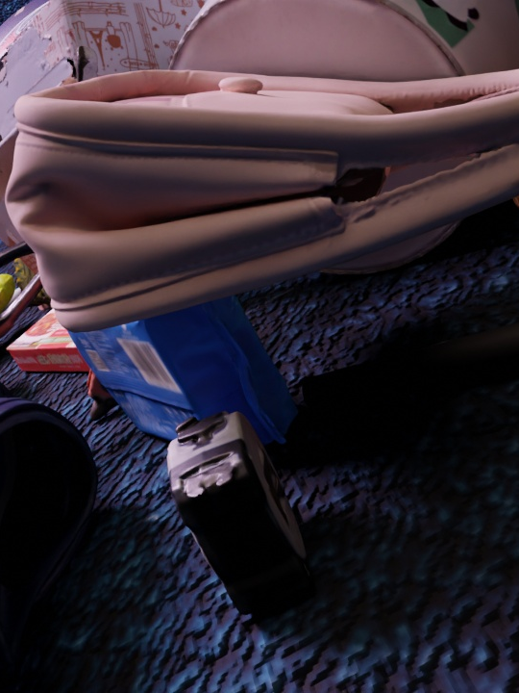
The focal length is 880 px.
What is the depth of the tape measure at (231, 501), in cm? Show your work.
Edges: (194, 419), (280, 612)
Real size ~ 8.1 cm
Size in pixels = sqrt((280 - 194)**2 + (612 - 419)**2) = 211 px
Depth = focal length * real size / size in pixels = 880 * 8.1 / 211 = 33.8 cm
